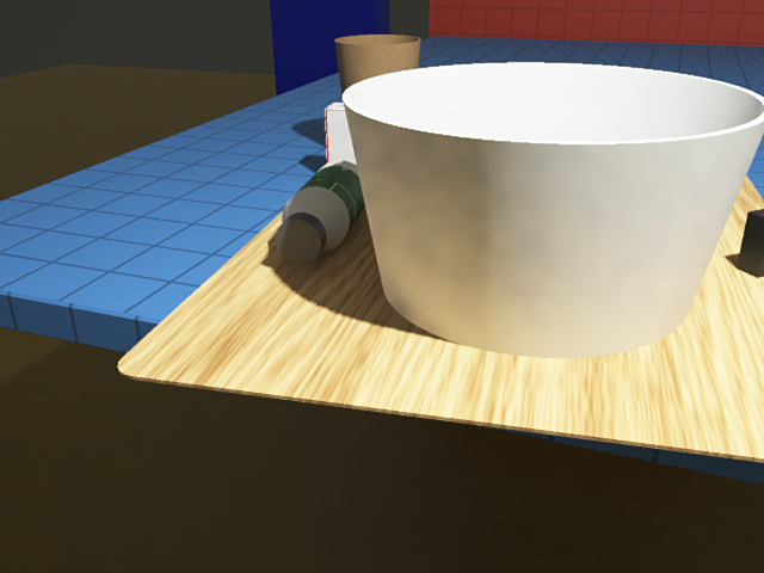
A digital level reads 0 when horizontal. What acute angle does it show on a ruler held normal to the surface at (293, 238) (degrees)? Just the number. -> 0
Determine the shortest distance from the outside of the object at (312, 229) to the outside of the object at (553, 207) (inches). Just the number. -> 1.1
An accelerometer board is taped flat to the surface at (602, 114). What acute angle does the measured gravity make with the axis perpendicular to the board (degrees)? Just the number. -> 80
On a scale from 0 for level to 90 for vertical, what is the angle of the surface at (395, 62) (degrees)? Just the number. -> 84
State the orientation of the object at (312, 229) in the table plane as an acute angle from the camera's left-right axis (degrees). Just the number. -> 78
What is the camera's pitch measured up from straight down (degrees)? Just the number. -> 65
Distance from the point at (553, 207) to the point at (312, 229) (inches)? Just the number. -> 7.0
